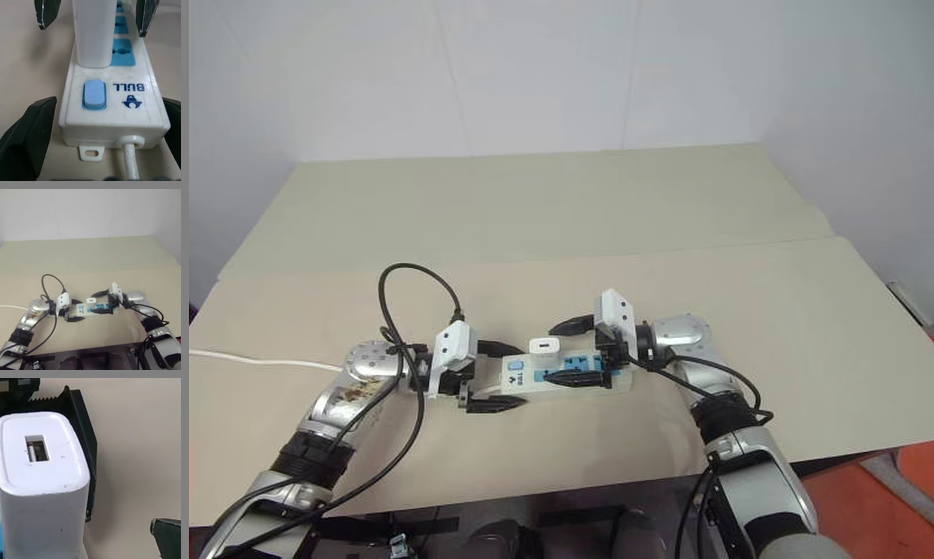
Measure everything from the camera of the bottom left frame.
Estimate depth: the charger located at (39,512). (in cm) 8.4 cm.
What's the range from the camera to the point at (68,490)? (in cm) 8.7 cm.
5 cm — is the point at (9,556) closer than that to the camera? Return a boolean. False
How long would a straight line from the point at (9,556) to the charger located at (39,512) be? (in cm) 1.6 cm.
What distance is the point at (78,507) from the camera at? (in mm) 89 mm.
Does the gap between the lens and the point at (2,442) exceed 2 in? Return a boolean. True
